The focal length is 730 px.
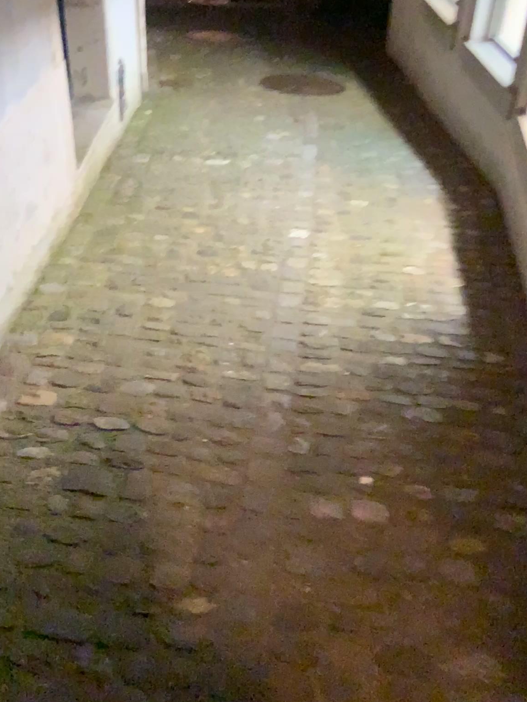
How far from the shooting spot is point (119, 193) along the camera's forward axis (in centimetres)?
343

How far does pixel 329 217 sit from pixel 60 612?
2264 millimetres

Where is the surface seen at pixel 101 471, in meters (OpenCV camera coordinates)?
(-0.39, 0.29, 1.80)

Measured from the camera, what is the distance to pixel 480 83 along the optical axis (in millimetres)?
4238

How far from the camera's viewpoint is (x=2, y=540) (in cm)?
160

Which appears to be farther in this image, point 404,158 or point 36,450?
point 404,158

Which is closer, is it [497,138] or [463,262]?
[463,262]

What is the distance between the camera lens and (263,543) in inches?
64.2

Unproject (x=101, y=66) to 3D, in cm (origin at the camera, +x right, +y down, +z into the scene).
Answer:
(-88, -155, 391)

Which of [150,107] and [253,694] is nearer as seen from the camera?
[253,694]

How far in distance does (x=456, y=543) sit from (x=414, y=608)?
0.21 meters

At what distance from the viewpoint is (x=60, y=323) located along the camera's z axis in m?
2.37

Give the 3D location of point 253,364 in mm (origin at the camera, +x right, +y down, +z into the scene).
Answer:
(-31, 42, 2233)

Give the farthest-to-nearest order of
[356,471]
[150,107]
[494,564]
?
[150,107]
[356,471]
[494,564]

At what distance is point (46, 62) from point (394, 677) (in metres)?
2.23

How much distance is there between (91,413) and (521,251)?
1.87m

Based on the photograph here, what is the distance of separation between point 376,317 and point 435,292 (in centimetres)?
31

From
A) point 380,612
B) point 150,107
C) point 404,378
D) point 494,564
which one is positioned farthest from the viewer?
point 150,107

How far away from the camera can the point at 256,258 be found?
289 cm

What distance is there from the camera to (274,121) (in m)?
4.61

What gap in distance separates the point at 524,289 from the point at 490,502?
1207mm

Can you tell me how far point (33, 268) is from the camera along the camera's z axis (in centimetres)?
251

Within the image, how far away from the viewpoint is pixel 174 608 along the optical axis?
147 cm
